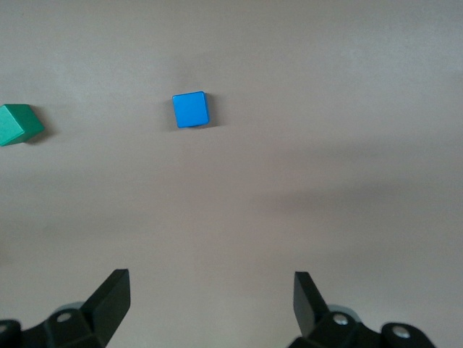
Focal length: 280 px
If you walked around to the far side and faced the camera, would the green cube at x=20, y=122 be on your right or left relative to the blue block at x=192, y=109? -> right
Would a robot be mistaken if it reported that the green cube at x=20, y=122 appears right of the blue block at x=192, y=109 in the camera image? -> yes
